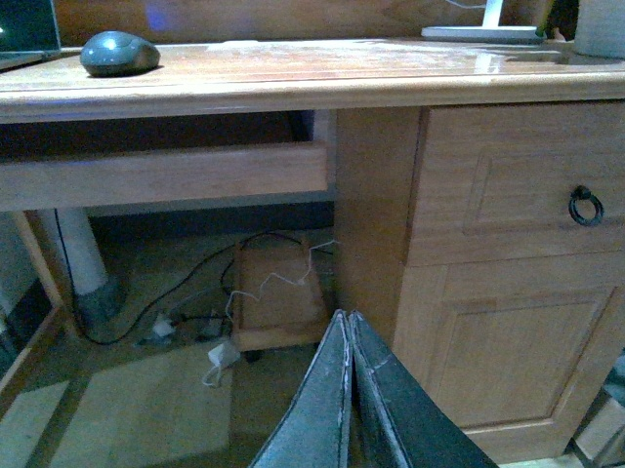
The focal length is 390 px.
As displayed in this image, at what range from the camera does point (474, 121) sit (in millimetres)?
398

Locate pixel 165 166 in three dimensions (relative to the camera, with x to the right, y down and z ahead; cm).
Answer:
(-13.1, -6.5, 34.6)

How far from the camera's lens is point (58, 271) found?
0.985 metres

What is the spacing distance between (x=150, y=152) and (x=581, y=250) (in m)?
0.535

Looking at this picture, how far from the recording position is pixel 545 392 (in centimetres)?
68.3

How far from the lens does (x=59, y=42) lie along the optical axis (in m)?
0.550

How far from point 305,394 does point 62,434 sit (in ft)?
3.323

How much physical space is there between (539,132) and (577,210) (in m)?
0.126

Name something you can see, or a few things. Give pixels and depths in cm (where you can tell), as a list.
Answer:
- ring-pull drawer (584, 205)
- pull-out tray (165, 173): 34.9 cm
- mouse (119, 52): 37.7 cm

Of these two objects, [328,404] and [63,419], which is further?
[63,419]

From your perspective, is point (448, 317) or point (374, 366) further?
point (448, 317)

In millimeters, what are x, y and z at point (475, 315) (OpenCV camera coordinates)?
(232, 110, 555)

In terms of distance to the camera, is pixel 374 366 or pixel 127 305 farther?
pixel 127 305

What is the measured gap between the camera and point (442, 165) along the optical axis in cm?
42.1

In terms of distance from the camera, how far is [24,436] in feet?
2.711

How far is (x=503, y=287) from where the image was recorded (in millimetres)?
532

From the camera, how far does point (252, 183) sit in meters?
0.363

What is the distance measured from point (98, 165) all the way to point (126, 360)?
2.638ft
